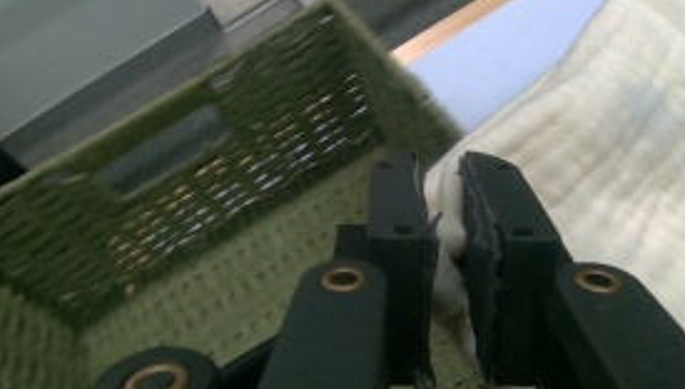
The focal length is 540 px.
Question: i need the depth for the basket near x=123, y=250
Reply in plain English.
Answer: I'd estimate 0.36 m.

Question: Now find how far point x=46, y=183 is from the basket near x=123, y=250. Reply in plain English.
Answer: I'd say 0.07 m.

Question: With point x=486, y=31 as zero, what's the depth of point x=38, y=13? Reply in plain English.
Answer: Around 1.00 m deeper.

